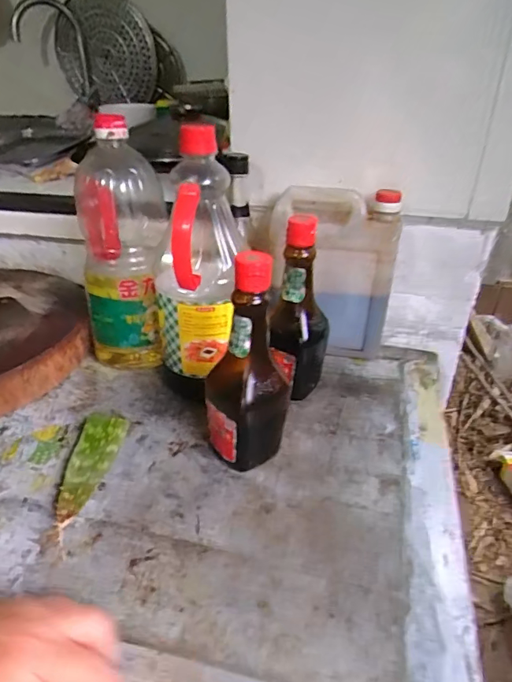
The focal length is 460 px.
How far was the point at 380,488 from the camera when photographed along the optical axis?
1.424 ft

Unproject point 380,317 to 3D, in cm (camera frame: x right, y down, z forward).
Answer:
(16.2, -3.0, 59.3)

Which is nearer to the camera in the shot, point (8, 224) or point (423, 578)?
point (423, 578)

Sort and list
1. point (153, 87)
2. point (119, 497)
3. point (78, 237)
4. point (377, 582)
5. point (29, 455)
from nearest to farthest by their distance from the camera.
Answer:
point (377, 582) → point (119, 497) → point (29, 455) → point (78, 237) → point (153, 87)

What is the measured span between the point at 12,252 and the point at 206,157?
48.5cm

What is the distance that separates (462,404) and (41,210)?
1425 mm

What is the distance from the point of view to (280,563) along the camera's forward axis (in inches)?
14.27

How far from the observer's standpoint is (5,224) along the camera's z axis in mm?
708

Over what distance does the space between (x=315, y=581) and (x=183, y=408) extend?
0.243 meters

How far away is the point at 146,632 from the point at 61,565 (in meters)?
0.090

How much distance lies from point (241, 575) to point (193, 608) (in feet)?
0.140

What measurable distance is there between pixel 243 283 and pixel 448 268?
1.208ft

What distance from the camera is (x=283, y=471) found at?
451 millimetres

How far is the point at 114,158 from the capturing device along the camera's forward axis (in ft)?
1.640

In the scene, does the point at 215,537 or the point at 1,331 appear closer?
the point at 215,537

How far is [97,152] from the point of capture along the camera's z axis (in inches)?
19.75

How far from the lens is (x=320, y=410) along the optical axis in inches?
20.79

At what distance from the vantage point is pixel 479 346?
5.554ft

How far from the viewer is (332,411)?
0.525 metres

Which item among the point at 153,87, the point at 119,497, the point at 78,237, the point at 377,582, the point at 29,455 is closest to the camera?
the point at 377,582

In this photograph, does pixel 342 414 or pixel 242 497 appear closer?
pixel 242 497

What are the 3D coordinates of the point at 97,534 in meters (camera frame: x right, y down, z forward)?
(-0.132, 0.160, 0.379)

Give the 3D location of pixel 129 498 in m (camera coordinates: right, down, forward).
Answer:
(-0.114, 0.142, 0.412)
